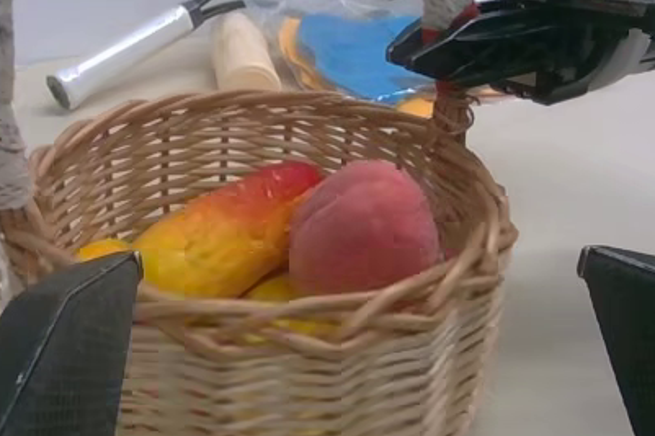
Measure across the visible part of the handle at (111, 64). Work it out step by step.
True size ≈ 15.9 cm
Opposite edges: (53, 97), (191, 19)
Size in pixels = √((191 - 53)² + (97 - 19)²) = 159 px
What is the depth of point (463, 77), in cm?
28.1
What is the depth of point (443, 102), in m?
0.295
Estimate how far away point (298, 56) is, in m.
0.627
